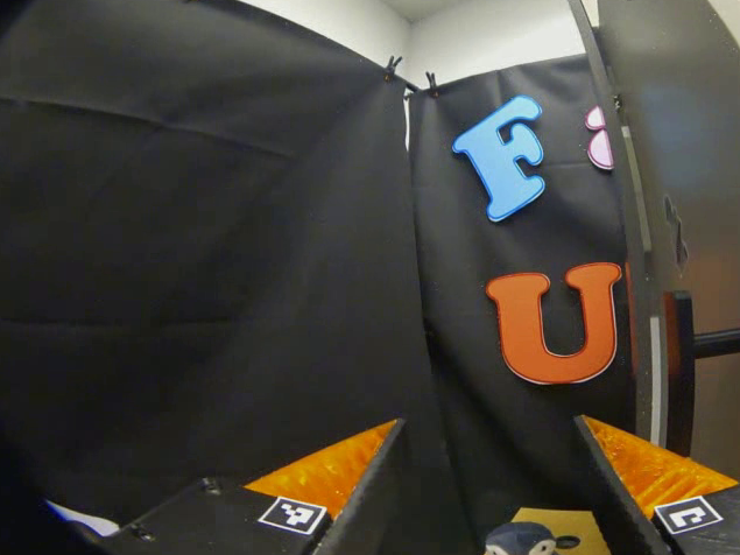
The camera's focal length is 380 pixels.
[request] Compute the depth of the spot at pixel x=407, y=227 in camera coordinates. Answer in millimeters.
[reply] Its depth is about 957 mm.
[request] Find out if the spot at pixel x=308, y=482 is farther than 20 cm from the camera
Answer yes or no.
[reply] no
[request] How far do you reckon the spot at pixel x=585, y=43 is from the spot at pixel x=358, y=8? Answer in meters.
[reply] About 1.456 m apart.
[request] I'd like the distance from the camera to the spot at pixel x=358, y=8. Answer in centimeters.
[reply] About 124.8 cm from the camera.
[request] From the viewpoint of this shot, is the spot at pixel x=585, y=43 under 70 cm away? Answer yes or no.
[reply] yes
